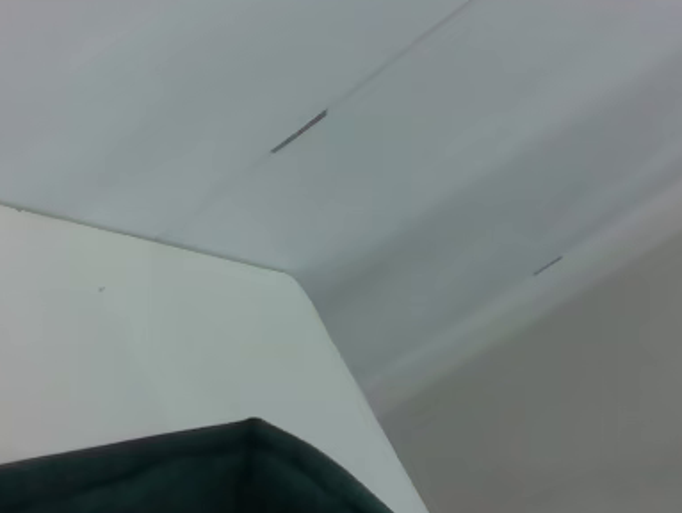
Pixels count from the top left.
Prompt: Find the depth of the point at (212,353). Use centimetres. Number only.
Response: 70.3

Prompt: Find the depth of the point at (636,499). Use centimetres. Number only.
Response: 143.6

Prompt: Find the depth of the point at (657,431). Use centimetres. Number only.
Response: 143.3

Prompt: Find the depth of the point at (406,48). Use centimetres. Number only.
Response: 63.3

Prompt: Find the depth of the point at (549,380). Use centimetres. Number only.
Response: 147.7

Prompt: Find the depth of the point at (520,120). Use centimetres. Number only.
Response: 82.2

